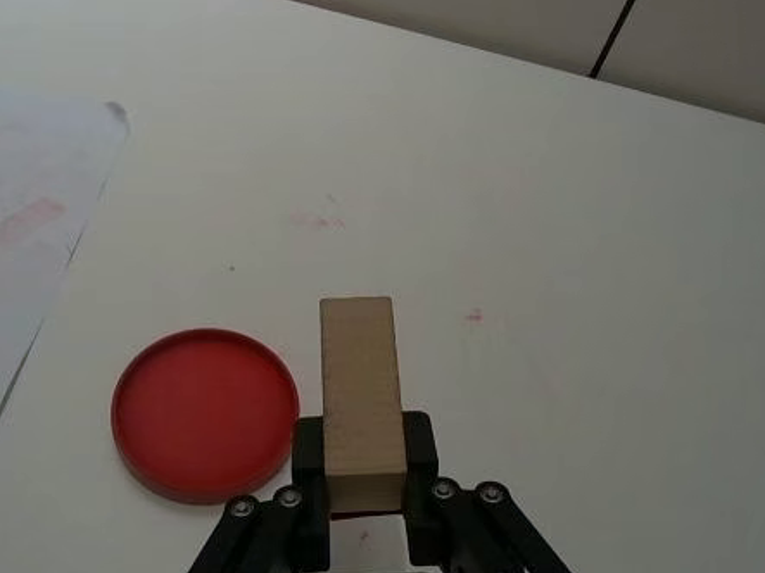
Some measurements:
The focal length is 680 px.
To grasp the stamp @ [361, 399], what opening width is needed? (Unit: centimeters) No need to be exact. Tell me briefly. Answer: From the image, the width of the stamp @ [361, 399] is estimated at 2 cm.
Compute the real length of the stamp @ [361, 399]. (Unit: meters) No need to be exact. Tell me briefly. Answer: The longest visible dimension of the stamp @ [361, 399] is 0.05 m.
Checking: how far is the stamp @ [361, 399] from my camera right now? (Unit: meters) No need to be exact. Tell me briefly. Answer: Seen from the camera, the stamp @ [361, 399] lies at a depth of 0.16 m.
